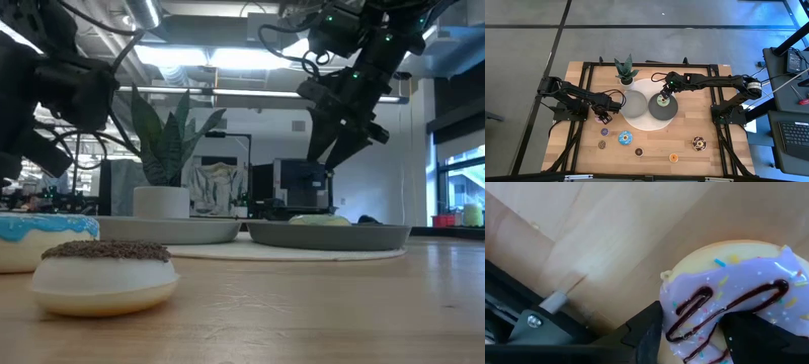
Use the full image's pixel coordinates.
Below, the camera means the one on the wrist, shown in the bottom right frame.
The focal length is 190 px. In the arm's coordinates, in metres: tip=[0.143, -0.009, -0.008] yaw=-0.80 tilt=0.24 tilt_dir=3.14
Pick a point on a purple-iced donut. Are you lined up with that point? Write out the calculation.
Purple-iced donut: at (753, 285)
Spot straight below the gripper: (686, 308)
Error right in the picture ≈ 0.029 m
Error up in the picture ≈ 0.029 m
Picture right, in the arm's axes = (cos(yaw), sin(yaw)) = (cos(-0.80), sin(-0.80)) = (0.697, -0.717)
Picture up, in the arm's axes = (-sin(yaw), cos(yaw)) = (0.717, 0.697)
Move = error right × picture right + error up × picture up = 0.029 × (0.697, -0.717) + 0.029 × (0.717, 0.697) = (0.041, -0.001) m
New position = tip + move = (0.143, -0.009) + (0.041, -0.001) = (0.184, -0.010) m
Length of the move = √(0.041² + (-0.001)²) = 0.041 m
Lined up (within 0.02 m)? 0.041 ≥ 0.02, so no
